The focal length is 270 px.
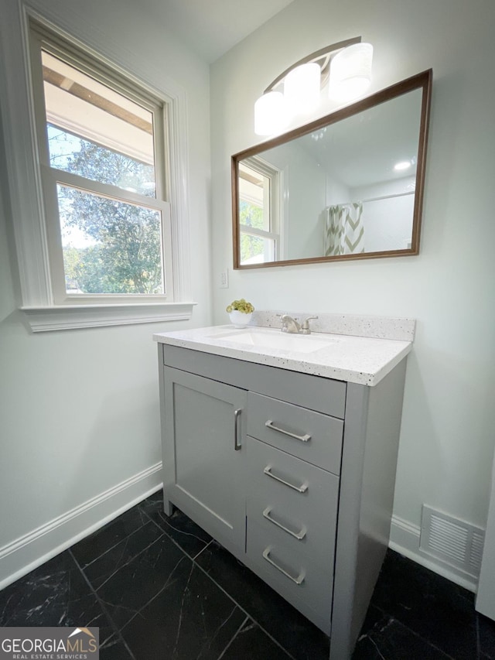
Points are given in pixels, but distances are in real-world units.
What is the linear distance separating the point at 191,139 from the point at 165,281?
2.74ft

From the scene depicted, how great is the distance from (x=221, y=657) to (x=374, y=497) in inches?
26.2

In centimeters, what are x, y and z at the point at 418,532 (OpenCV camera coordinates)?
(71, 85, 112)

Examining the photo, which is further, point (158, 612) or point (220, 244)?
point (220, 244)

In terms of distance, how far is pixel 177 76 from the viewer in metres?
1.44

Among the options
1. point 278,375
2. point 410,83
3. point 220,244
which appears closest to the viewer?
point 278,375

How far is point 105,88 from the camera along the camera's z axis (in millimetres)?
1267

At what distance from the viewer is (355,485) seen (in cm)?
68

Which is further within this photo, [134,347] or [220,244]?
[220,244]

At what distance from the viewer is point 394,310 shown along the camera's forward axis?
43.5 inches

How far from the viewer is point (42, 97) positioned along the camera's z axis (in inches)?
41.3

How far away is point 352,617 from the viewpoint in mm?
750

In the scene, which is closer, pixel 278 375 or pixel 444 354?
pixel 278 375

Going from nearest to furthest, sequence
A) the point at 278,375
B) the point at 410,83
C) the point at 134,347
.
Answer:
the point at 278,375 → the point at 410,83 → the point at 134,347

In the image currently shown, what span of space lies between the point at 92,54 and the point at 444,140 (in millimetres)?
1484

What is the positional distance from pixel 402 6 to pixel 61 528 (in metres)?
2.47

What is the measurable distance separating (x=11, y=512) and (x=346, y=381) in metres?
1.35

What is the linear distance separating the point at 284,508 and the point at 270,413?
299mm

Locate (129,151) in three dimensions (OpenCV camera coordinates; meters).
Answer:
(-0.60, -0.91, 1.36)

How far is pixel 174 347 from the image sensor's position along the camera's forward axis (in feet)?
3.74

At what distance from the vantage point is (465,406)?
1.00 metres

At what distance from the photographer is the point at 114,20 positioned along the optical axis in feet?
3.88

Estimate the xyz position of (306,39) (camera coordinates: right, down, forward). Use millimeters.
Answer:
(265, -1300, 1201)
